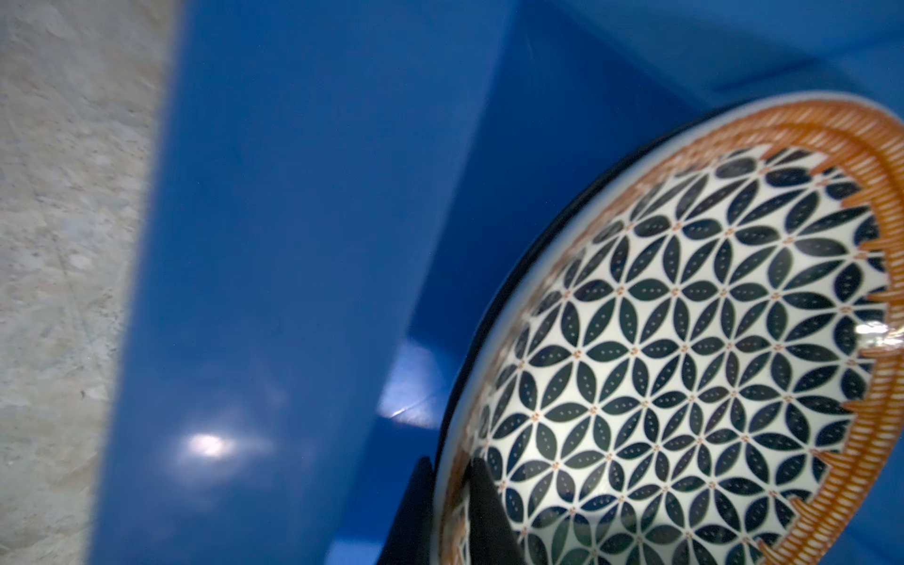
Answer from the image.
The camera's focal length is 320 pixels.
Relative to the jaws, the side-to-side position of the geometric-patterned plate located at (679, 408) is 4.2 inches to the right.
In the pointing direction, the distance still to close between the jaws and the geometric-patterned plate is 1.7 inches.
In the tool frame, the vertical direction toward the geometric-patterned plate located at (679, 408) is down.
